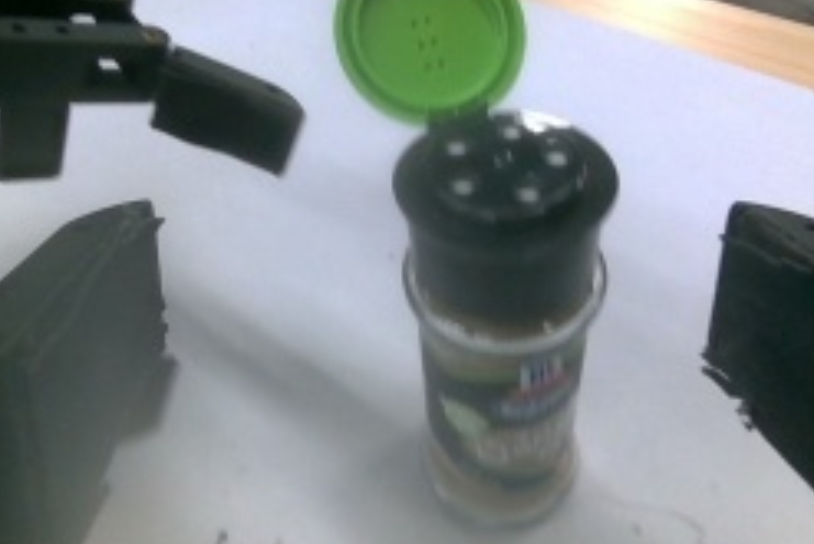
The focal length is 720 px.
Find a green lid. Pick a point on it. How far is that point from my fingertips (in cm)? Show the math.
Where the fingertips would meet: pixel (428, 235), depth ≈ 11.2 cm
Green lid: pixel (433, 28), depth ≈ 15.5 cm
Forward = object depth - fingertip depth = 15.5 - 11.2 = 4.3 cm
Right of the fingertips ≈ 0.5 cm
Down from the fingertips ≈ -4.2 cm
Distance = sqrt(forward^2 + right^2 + down^2) = sqrt(4.3^2 + 0.5^2 + (-4.2)^2) = 6.0 cm
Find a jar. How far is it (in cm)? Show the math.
Pixel: (509, 328)
Opposite edges: (410, 305), (587, 327)
Span in the image = sqrt((587 - 410)^2 + (327 - 305)^2) = 178 px
Actual span ≈ 3.5 cm
Depth = focal length * actual span / span in the image = 720 * 3.5 / 178 = 14.2 cm
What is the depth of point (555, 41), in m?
0.372
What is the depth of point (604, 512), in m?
0.187
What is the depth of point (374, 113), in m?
0.336
